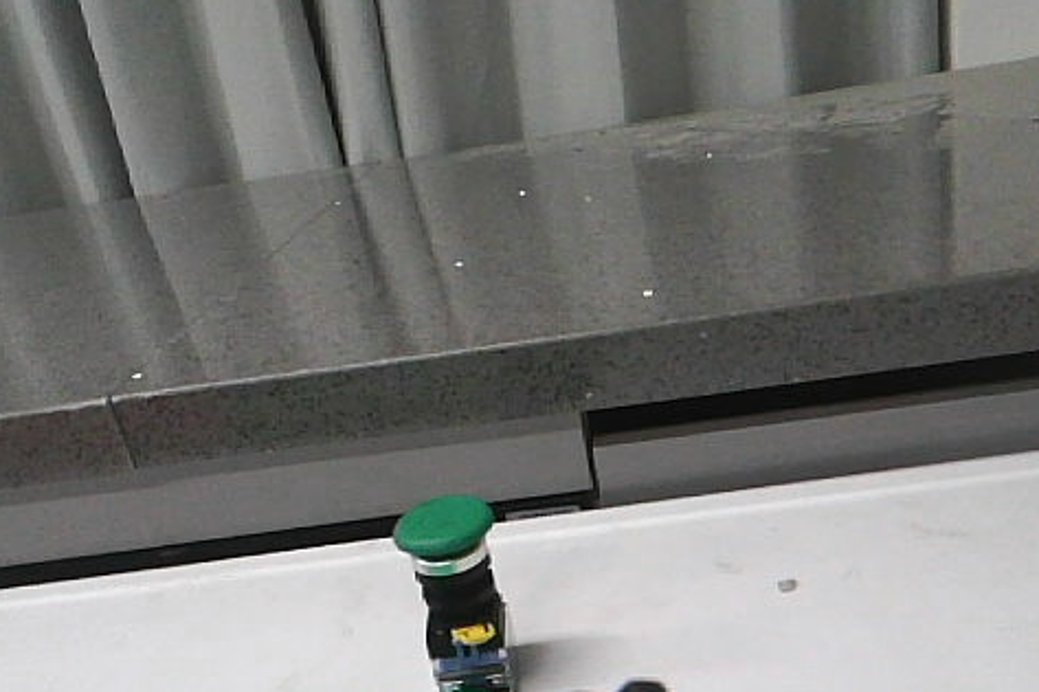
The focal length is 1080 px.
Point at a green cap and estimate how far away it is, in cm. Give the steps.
Location: (442, 528)
Endpoints: (394, 540), (492, 515)
Size in pixels = √((492 − 394)² + (540 − 515)²) = 101 px
Physical size ≈ 3.8 cm
Distance = focal length × physical size ÷ size in pixels = 1080 × 3.8 ÷ 101 = 40.6 cm
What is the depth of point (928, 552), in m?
0.484
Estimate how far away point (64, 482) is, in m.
0.556
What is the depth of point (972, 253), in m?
0.532
